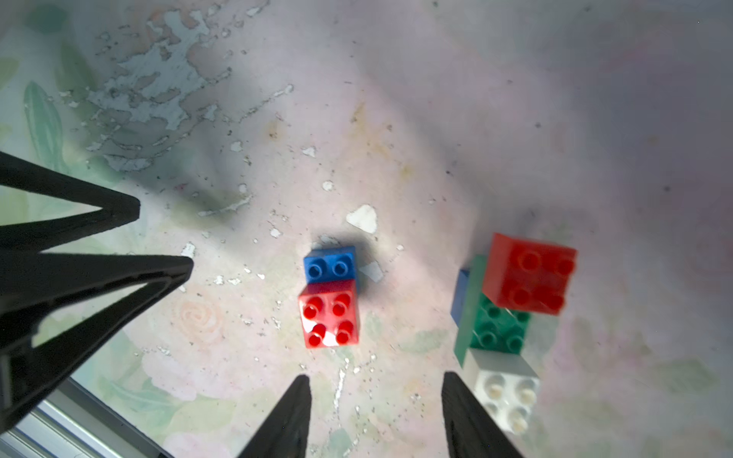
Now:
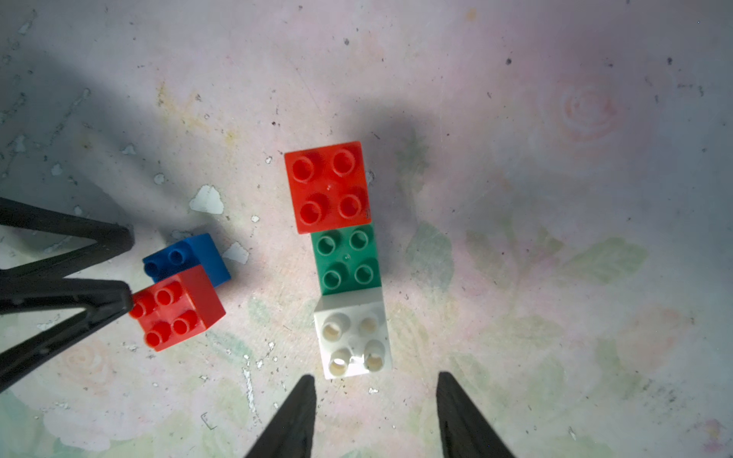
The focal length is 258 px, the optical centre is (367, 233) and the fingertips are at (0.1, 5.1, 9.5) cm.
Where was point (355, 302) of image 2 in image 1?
[513, 370]
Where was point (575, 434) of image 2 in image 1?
out of view
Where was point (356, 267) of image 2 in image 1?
[510, 335]
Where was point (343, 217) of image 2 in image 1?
[545, 308]
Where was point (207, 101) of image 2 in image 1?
[396, 133]
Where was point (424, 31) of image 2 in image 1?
[607, 139]
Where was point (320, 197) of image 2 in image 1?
[534, 287]
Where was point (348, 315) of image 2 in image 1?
[505, 380]
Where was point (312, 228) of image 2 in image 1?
[514, 309]
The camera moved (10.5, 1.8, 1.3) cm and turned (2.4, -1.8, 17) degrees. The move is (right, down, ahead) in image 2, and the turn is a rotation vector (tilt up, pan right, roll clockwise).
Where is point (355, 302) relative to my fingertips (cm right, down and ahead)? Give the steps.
Match in image 1: (513, 370)
Lens distortion: small
Without the rotation = (513, 370) rotated by (-2.4, 1.8, -17) degrees = (564, 335)
Shift in x = 564 − 355 = 209 px
Pixels from centre = 564 − 367 = 197 px
Depth = (focal length × move right − pixels from centre × move ahead) ÷ shift = (258 × 10.5 − 197 × 1.3) ÷ 209 = (2709 − 256.1) ÷ 209 = 2452.9 ÷ 209 = 11.7 cm
Right of the camera ≈ -0.6 cm
Down from the camera ≈ 2.9 cm
From the fingertips = (right, down, depth) − fingertips = (-0.6, 2.9, 11.7) − (0.1, 5.1, 9.5) = (-0.7, -2.2, 2.2) cm
Would closing now pinch that exact spot? no
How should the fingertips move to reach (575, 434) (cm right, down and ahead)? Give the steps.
Match in image 1: out of view, so can't triangulate
Estimated depth ≈ 18.8 cm
Right of the camera ≈ 15.2 cm
Down from the camera ≈ 13.7 cm
From the fingertips = (right, down, depth) − fingertips = (15.2, 13.7, 18.8) − (0.1, 5.1, 9.5) = (15.1, 8.6, 9.3) cm
Would closing now pinch that exact spot? no
